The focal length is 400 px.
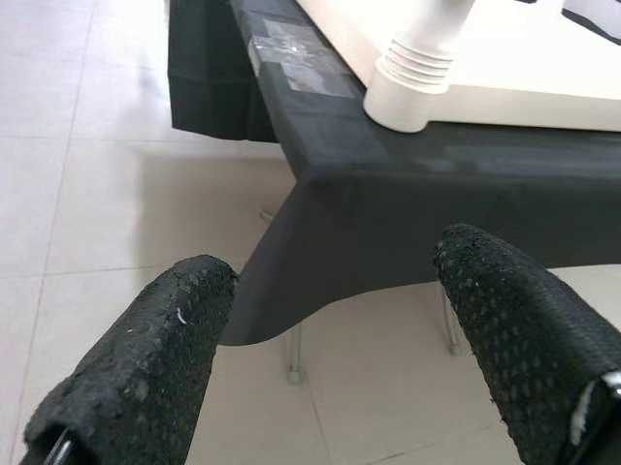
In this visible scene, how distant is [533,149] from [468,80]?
82 millimetres

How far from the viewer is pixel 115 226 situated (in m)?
1.008

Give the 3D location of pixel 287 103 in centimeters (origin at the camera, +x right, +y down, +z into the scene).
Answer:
(-2.2, -10.2, 30.5)

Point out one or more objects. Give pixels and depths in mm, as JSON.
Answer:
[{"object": "black cloth", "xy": [387, 204], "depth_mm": 274}]

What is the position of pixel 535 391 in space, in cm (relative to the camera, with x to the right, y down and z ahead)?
(3.6, 2.6, 6.5)

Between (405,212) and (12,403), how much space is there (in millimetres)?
801

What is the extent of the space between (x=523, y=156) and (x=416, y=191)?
4.61 inches

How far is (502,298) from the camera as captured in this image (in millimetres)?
76

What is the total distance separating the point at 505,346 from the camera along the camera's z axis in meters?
0.073

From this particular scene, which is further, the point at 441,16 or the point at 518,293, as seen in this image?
the point at 441,16

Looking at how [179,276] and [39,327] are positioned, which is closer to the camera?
[179,276]

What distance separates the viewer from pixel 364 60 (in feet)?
1.130

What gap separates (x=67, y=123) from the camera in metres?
1.235

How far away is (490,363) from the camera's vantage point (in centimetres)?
7.7

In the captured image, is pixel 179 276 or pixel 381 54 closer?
pixel 179 276

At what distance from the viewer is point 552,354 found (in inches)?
2.46

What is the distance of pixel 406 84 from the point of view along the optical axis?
28.1 centimetres
